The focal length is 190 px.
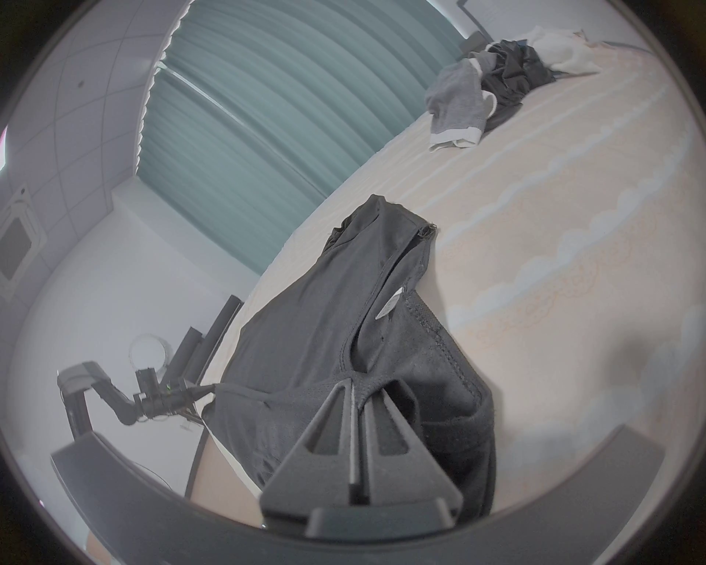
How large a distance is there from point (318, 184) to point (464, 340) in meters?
1.73

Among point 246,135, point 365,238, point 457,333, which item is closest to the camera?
point 457,333

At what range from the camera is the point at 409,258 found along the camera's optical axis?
6.34 inches

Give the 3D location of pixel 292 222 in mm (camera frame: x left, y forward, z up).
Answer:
(631, 1911, 628)

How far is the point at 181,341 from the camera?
1.79 metres

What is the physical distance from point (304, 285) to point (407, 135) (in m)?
0.75

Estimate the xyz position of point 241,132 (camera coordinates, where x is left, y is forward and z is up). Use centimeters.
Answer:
(96.1, 124.0, 129.0)

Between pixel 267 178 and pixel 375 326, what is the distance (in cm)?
192.2

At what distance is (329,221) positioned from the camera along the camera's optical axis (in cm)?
60.4

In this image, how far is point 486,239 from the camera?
0.386ft

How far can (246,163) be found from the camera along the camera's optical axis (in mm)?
1460

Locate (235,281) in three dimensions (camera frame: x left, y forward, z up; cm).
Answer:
(160.9, 239.9, 0.9)

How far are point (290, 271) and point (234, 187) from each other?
5.777ft

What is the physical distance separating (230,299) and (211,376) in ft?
6.52

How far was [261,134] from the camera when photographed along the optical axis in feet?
4.10

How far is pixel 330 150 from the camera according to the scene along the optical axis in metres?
1.29

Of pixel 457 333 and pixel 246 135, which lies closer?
pixel 457 333

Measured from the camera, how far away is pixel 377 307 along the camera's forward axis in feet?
0.48

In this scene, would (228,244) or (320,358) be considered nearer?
(320,358)

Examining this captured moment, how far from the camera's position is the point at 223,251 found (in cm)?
234.5

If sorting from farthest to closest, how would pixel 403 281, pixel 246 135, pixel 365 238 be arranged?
pixel 246 135
pixel 365 238
pixel 403 281

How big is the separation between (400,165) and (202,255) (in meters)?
2.75

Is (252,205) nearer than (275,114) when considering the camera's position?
No
